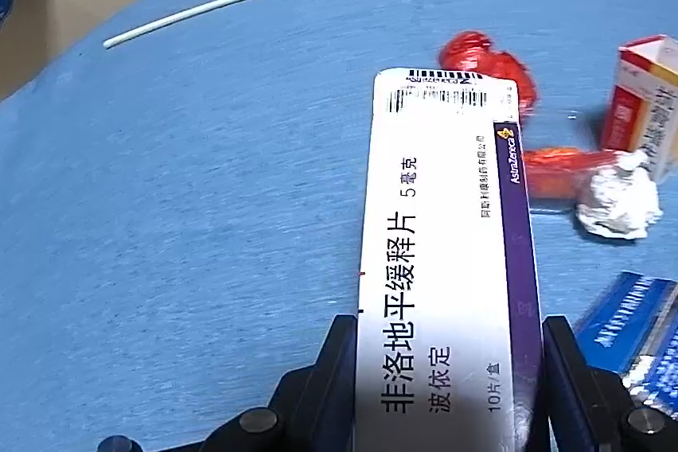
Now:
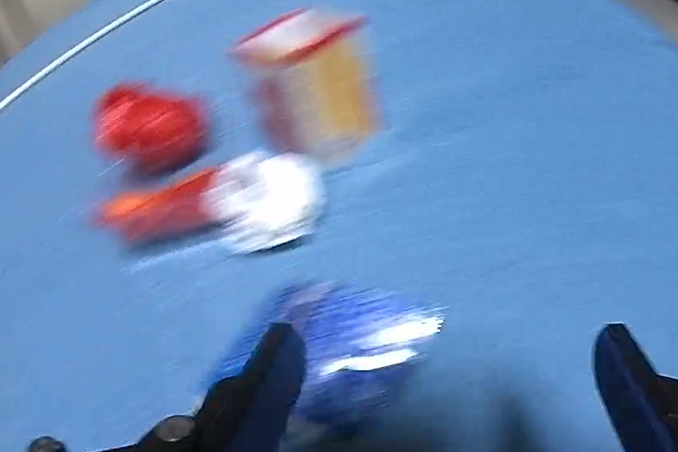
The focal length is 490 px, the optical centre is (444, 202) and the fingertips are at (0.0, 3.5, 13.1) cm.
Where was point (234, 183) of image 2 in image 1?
[614, 173]
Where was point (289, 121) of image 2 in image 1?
[635, 131]
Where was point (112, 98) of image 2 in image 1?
[462, 41]
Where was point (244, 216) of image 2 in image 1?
[613, 204]
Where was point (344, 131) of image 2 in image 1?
[669, 156]
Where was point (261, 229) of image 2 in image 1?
[621, 220]
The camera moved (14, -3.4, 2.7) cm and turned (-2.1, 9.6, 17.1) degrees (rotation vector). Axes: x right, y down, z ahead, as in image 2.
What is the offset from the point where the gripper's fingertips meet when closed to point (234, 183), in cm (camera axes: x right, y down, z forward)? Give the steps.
Match in image 1: (614, 173)
Lens distortion: too large to triangulate
Depth ≈ 22.1 cm
Right of the camera ≈ -10.2 cm
Down from the camera ≈ -0.9 cm
Offset = (right, down, depth) − fingertips = (-10.2, -0.9, 22.1) − (0.0, 3.5, 13.1) = (-10.2, -4.4, 9.0) cm
Between the fingers? no
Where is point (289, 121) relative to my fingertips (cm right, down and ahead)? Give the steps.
Match in image 1: (635, 131)
Lens distortion: too large to triangulate
Depth ≈ 25.1 cm
Right of the camera ≈ -8.3 cm
Down from the camera ≈ -4.4 cm
Offset = (right, down, depth) − fingertips = (-8.3, -4.4, 25.1) − (0.0, 3.5, 13.1) = (-8.3, -7.9, 12.0) cm
Between the fingers? no
